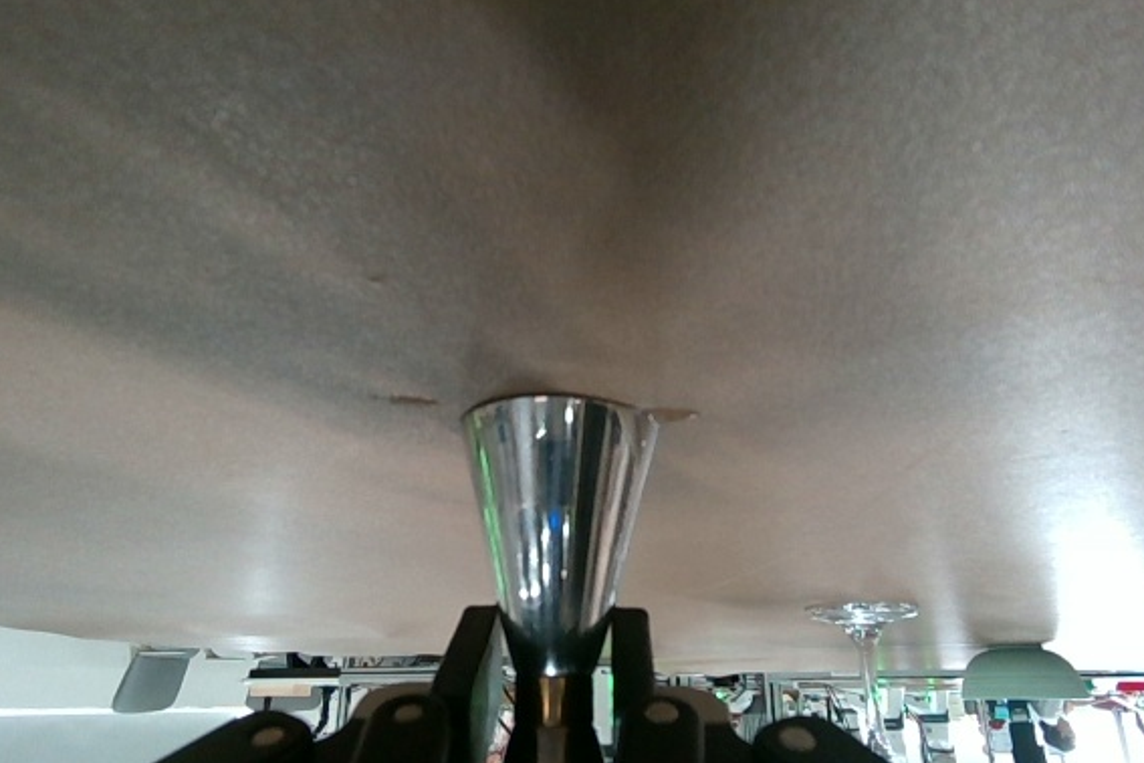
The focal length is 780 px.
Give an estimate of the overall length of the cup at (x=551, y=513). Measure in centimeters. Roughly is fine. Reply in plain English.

The physical length of the cup at (x=551, y=513) comes to roughly 4 cm.

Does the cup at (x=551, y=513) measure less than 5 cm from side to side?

Yes.

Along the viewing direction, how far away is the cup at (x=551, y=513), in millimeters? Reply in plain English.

The distance between the lens and the cup at (x=551, y=513) is 143 mm.

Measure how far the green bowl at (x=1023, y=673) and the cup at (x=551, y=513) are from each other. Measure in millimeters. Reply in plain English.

The cup at (x=551, y=513) lies at a distance from the green bowl at (x=1023, y=673) of about 913 mm.

